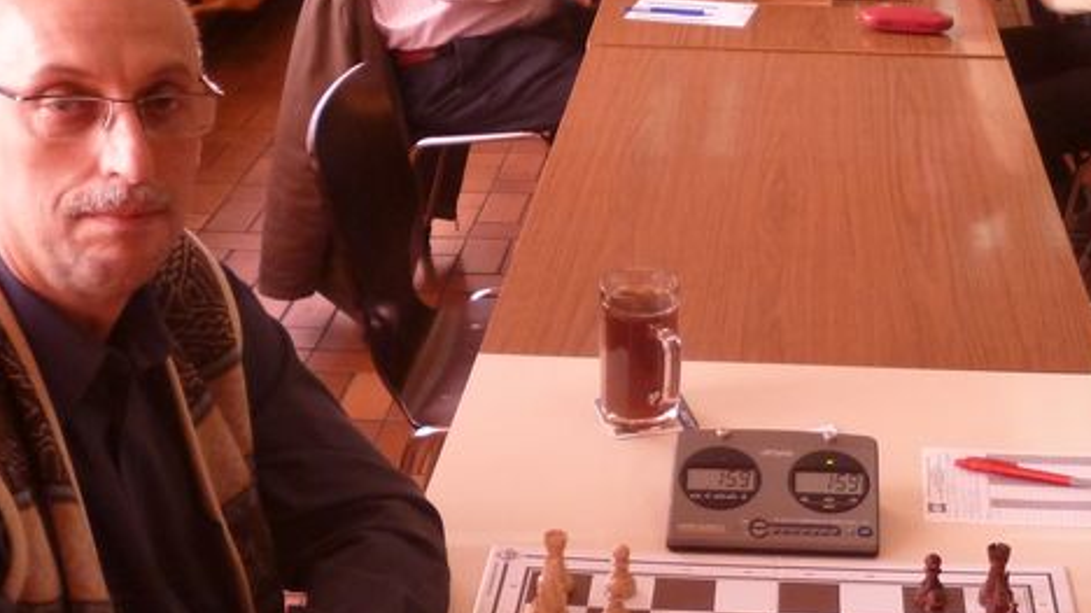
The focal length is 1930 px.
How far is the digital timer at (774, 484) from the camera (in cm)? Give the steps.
Endpoints: (671, 489), (879, 495)
Actual size ~ 19.6 cm
Size in the image = sqrt((879 - 671)**2 + (495 - 489)**2) = 208 px
Depth = focal length * actual size / size in the image = 1930 * 19.6 / 208 = 181.9 cm
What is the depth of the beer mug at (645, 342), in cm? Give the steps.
Endpoints: (642, 270), (638, 433)
Actual size ~ 16.8 cm
Size in the image = sqrt((642 - 638)**2 + (433 - 270)**2) = 163 px
Depth = focal length * actual size / size in the image = 1930 * 16.8 / 163 = 198.9 cm
